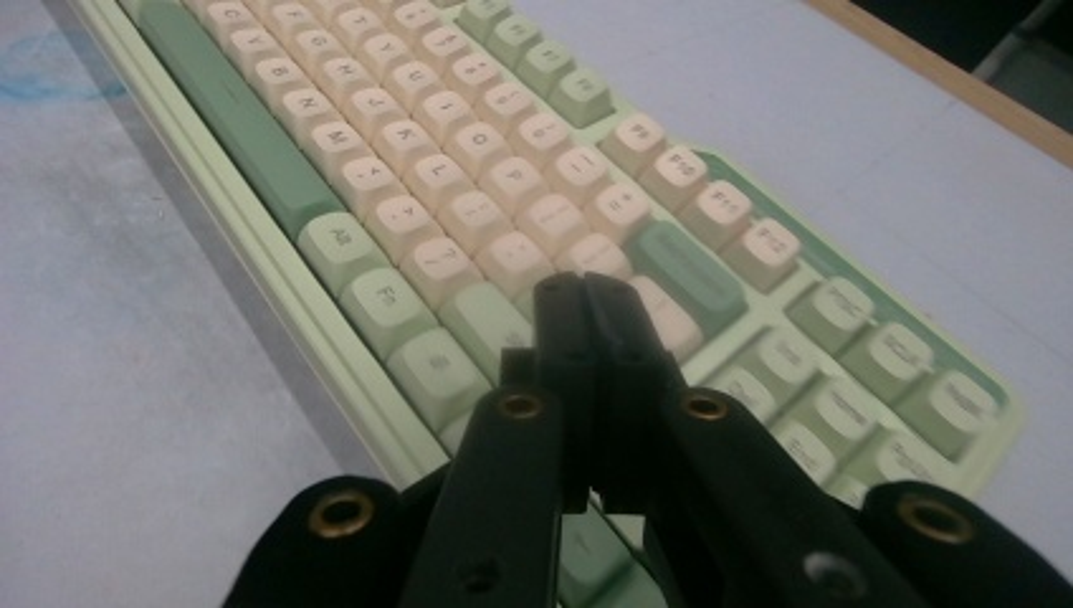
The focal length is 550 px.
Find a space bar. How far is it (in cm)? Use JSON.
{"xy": [297, 196], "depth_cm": 15.6}
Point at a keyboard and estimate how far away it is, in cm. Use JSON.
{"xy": [423, 165], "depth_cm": 17.0}
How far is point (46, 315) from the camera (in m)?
0.152
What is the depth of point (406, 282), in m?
0.147
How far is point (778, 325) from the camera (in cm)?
16.0
